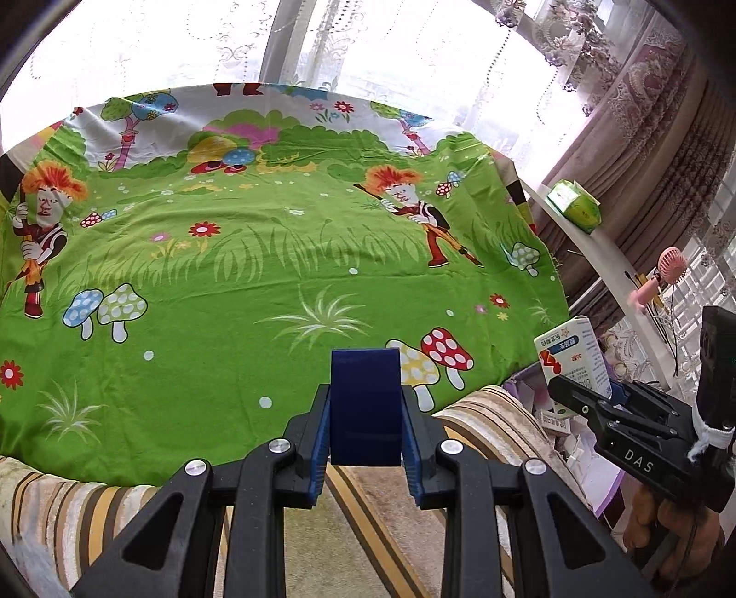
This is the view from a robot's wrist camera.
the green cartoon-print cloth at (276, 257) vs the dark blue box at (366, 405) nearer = the dark blue box
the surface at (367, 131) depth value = 19.8 in
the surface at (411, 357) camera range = 10.6 in
